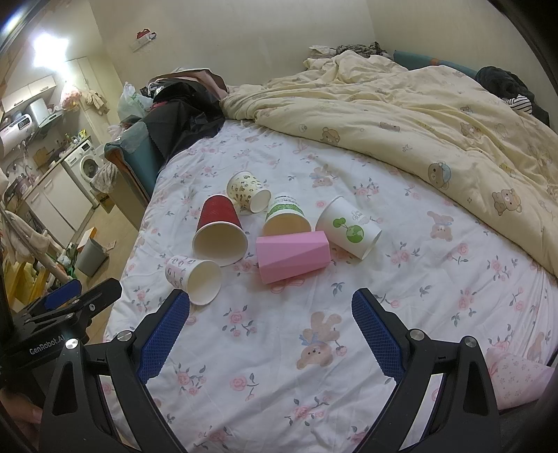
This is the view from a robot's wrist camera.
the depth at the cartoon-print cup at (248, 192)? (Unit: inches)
15.9 in.
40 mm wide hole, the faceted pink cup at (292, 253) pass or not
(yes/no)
No.
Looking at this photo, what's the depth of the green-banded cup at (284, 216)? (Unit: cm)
31.9 cm.
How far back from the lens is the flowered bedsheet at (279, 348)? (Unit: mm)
239 mm.
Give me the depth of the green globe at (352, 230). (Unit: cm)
27.7 cm.
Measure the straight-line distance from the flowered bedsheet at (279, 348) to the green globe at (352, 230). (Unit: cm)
18.3 cm.
